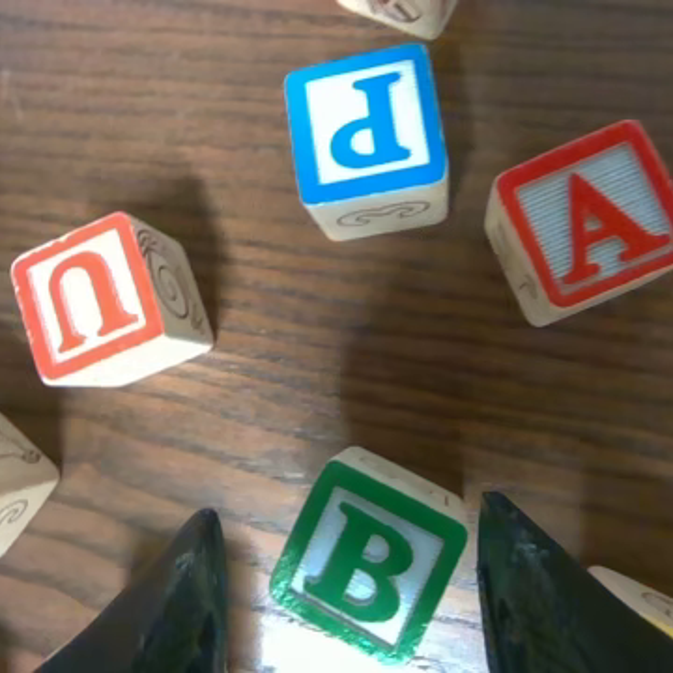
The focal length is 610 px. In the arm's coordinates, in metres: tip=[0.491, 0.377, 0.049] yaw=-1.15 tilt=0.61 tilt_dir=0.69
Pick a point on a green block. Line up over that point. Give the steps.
Green block: at (380, 535)
Spot straight below the gripper: (352, 535)
Offset right in the image ≈ 0.005 m
Offset up in the image ≈ 0.000 m
Image right, in the arm's axes = (cos(yaw), sin(yaw)) = (cos(-1.15), sin(-1.15)) = (0.408, -0.913)
Image up, in the arm's axes = (-sin(yaw), cos(yaw)) = (0.913, 0.408)
Move = offset right * image right + offset up * image up = 0.005 * (0.408, -0.913) + 0.000 * (0.913, 0.408) = (0.002, -0.005) m
New position = tip + move = (0.491, 0.377) + (0.002, -0.005) = (0.493, 0.372) m
Length of the move = sqrt(0.002^2 + (-0.005)^2) = 0.005 m
Already lined up (within 0.02 m)? 0.005 < 0.02, so yes
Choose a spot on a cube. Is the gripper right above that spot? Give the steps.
Cube: at (363, 105)
Spot straight below the gripper: (352, 535)
Offset right in the image ≈ 0.003 m
Offset up in the image ≈ 0.084 m
Image right, in the arm's axes = (cos(yaw), sin(yaw)) = (cos(-1.15), sin(-1.15)) = (0.408, -0.913)
Image up, in the arm's axes = (-sin(yaw), cos(yaw)) = (0.913, 0.408)
Move = offset right * image right + offset up * image up = 0.003 * (0.408, -0.913) + 0.084 * (0.913, 0.408) = (0.078, 0.032) m
New position = tip + move = (0.491, 0.377) + (0.078, 0.032) = (0.569, 0.409) m
Length of the move = sqrt(0.078^2 + 0.032^2) = 0.084 m
Lined up (within 0.02 m)? 0.084 >= 0.02, so no
